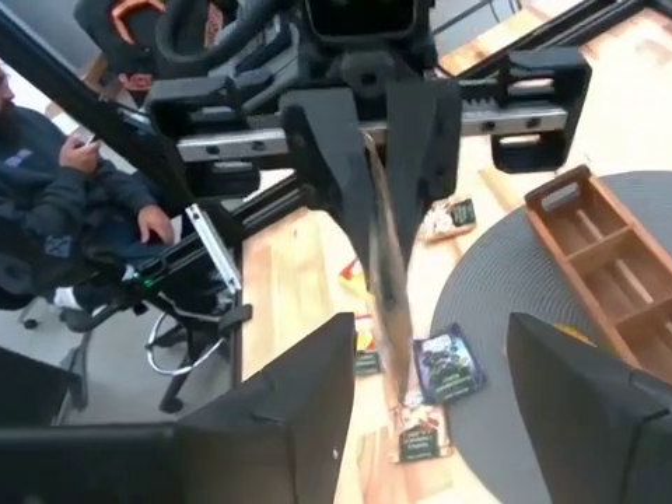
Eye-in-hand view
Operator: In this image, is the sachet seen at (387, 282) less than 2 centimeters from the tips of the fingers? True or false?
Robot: False
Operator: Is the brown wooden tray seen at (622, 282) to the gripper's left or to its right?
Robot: Right
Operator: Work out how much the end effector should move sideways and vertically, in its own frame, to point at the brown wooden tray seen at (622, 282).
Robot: Right 21 centimeters and down 12 centimeters
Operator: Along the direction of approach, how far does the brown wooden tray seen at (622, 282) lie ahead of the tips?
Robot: 30 centimeters
